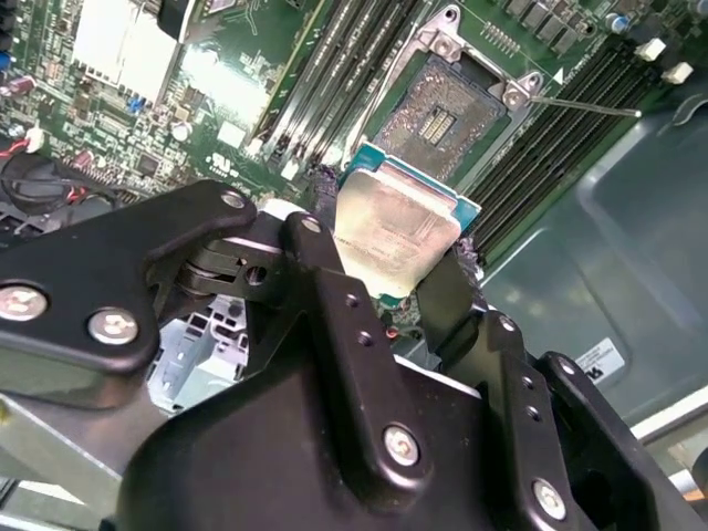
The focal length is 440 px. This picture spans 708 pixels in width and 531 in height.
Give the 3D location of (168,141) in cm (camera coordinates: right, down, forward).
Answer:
(-10.7, -7.2, 25.5)

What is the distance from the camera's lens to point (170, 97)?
0.241 m

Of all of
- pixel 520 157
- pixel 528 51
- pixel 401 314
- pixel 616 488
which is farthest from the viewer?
pixel 401 314

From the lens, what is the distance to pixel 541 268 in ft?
0.840

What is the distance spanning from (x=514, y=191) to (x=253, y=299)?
0.206 m

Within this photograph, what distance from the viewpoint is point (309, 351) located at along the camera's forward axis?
0.263 feet

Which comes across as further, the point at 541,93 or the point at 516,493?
the point at 541,93

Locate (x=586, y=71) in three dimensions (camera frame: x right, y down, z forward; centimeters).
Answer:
(11.9, -9.8, 22.1)

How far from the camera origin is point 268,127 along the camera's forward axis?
23.6cm

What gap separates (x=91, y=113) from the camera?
0.812 ft

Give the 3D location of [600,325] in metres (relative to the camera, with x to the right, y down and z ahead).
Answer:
(0.115, 0.029, 0.202)

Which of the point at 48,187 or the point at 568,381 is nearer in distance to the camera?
the point at 568,381

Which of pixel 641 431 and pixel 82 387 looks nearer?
pixel 82 387

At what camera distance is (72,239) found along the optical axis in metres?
0.070

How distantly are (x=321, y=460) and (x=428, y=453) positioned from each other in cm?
1.6

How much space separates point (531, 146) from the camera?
24.8 cm

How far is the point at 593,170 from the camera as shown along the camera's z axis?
0.254 metres

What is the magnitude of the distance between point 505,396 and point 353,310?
0.113 ft

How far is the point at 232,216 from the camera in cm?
9.9

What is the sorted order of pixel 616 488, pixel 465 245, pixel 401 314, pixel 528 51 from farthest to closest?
pixel 401 314, pixel 528 51, pixel 465 245, pixel 616 488

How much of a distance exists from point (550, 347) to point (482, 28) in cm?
16.3

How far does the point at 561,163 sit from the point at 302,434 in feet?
0.796

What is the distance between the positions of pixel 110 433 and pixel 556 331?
0.214m
